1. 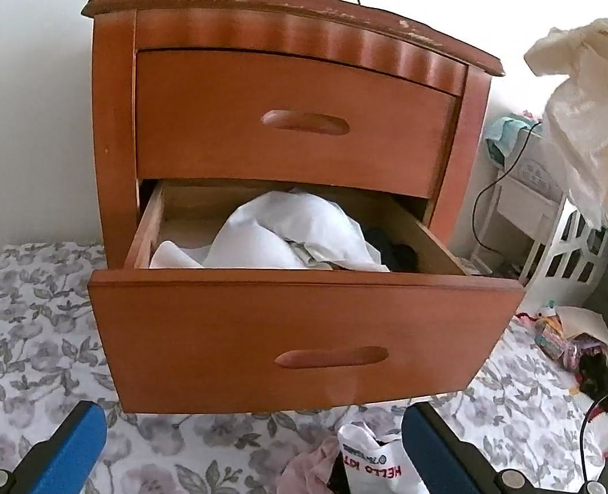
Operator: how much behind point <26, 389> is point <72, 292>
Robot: 20.6 centimetres
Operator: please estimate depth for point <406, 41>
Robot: 34.7 centimetres
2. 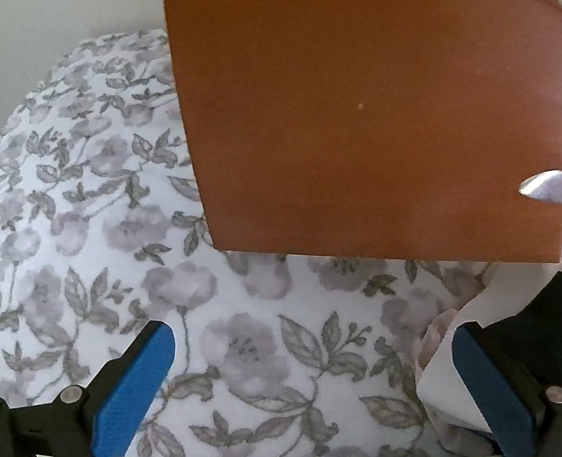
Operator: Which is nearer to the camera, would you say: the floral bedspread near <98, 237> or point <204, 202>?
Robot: point <204, 202>
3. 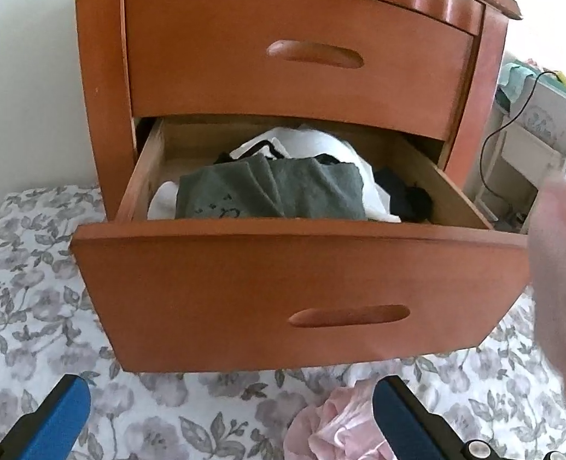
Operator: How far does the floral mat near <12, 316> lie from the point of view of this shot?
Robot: 38.8 centimetres
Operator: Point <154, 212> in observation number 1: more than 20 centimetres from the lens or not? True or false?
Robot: true
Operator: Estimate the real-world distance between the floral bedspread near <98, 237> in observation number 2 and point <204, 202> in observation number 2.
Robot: 23.3 centimetres
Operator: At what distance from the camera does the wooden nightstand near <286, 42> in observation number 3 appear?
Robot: 30.3 centimetres
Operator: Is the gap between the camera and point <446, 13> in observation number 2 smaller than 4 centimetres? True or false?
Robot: false
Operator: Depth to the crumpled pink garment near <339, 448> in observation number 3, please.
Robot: 29.8 centimetres
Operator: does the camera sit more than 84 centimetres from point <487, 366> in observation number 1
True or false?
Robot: false
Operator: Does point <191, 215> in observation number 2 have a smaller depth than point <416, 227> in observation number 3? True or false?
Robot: false
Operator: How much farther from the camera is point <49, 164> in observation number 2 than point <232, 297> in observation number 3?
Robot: 14.8 centimetres
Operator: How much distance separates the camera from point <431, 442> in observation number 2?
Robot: 21.1 centimetres
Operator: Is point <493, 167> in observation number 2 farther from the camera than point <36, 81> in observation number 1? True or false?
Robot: false
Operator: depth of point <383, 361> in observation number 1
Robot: 29.8 centimetres
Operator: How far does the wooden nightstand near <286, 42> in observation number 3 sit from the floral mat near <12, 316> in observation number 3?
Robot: 54.2 centimetres
